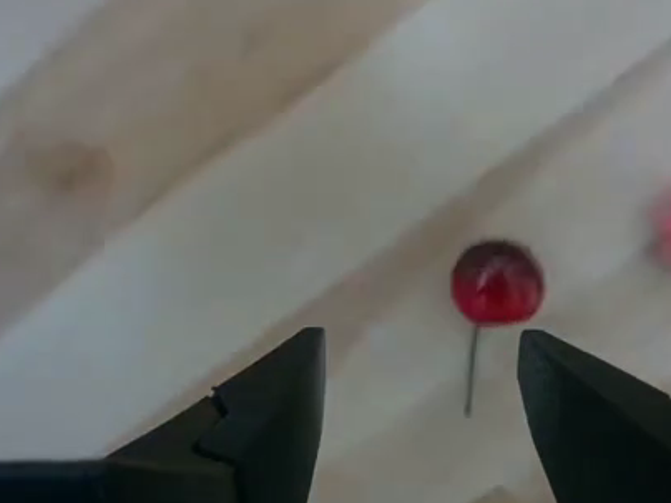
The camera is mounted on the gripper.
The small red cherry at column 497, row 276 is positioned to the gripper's right.
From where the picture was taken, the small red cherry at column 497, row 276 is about 17.4 centimetres away.
